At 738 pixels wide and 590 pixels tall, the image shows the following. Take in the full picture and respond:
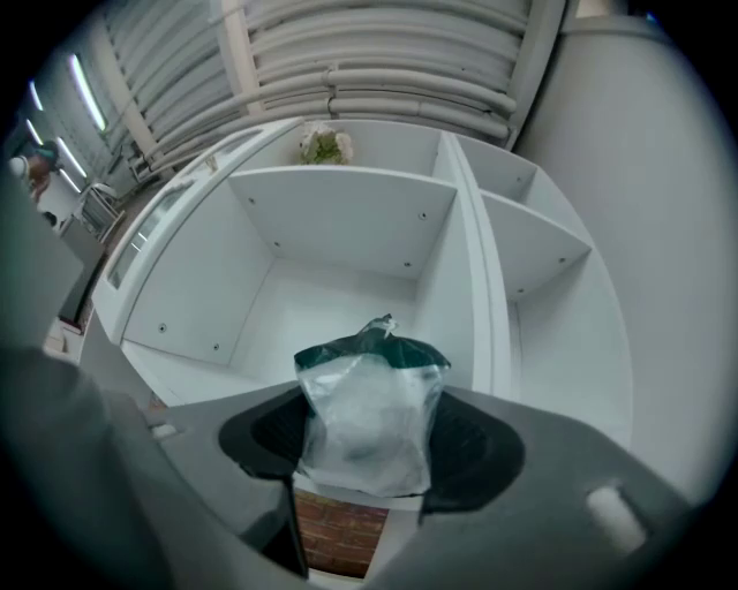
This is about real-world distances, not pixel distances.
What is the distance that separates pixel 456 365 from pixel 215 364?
19.68 inches

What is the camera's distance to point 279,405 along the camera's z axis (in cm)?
6.9

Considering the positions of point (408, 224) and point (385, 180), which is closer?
point (385, 180)

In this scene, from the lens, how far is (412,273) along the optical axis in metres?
0.408

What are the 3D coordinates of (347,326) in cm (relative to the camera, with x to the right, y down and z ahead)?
(-5.0, 7.4, 37.7)

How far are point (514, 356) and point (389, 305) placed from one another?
1.130 ft

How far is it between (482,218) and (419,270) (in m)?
0.214

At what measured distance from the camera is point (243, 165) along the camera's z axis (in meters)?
0.261

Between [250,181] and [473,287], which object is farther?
[250,181]

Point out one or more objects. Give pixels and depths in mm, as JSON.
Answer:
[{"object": "small plant", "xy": [325, 145], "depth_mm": 361}]

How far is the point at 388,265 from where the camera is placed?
0.403 metres

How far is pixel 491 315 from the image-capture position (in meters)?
0.129

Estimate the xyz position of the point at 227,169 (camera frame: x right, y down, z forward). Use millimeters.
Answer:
(-270, -234, 232)

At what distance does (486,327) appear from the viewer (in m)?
0.124

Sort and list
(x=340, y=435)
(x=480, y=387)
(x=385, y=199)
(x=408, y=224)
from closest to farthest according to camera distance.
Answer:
(x=340, y=435) → (x=480, y=387) → (x=385, y=199) → (x=408, y=224)

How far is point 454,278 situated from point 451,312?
0.041 meters

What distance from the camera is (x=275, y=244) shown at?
40.7 centimetres

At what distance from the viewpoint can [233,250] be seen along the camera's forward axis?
306 millimetres
